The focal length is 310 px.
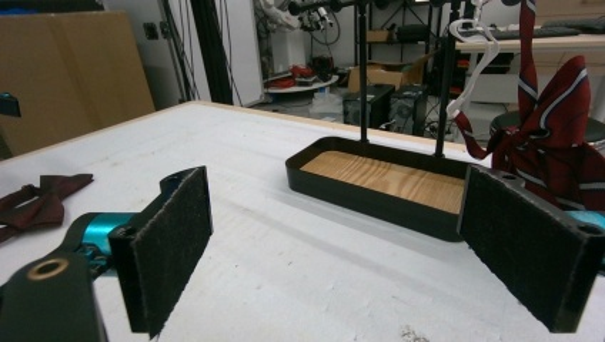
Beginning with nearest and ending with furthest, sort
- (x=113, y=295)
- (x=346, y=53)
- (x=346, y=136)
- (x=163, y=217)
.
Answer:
(x=163, y=217)
(x=113, y=295)
(x=346, y=136)
(x=346, y=53)

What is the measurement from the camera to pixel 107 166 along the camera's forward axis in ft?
1.502

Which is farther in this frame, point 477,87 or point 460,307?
point 477,87

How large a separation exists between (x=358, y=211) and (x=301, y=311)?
0.123 m

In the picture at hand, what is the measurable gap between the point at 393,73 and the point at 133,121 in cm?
216.2

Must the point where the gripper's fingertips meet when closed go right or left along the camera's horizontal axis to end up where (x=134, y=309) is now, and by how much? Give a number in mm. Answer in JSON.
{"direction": "left", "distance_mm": 44}

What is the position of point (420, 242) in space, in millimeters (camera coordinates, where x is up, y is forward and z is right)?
(-62, 262, 100)

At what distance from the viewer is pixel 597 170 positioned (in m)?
0.171

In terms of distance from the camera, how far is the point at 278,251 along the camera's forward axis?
268 mm

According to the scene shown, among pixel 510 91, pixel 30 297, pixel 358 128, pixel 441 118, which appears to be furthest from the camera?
pixel 510 91

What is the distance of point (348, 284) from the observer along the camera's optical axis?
0.758ft

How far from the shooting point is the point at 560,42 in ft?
3.653

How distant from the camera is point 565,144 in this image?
0.189 m

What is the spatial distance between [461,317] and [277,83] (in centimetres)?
297.3

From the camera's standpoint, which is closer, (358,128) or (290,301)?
(290,301)

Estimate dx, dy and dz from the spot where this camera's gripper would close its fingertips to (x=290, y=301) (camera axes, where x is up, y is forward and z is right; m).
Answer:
(-0.087, 0.109, -0.017)

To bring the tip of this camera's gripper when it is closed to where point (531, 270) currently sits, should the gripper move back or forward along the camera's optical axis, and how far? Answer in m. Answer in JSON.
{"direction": "back", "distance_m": 0.040}

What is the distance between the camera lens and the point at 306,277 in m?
0.241

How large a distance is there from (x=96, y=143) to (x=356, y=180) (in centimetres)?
47.8

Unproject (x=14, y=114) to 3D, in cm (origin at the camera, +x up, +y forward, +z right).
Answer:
(6.9, 38.1, -35.5)

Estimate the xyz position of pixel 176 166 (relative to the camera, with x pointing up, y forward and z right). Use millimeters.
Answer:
(6, 438, -178)

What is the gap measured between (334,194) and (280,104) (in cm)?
262.5

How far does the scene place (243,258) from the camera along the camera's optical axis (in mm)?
264

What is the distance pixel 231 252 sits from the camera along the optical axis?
0.888 ft

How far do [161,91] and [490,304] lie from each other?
98.23 inches

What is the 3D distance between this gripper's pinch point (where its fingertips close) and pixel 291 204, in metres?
0.220
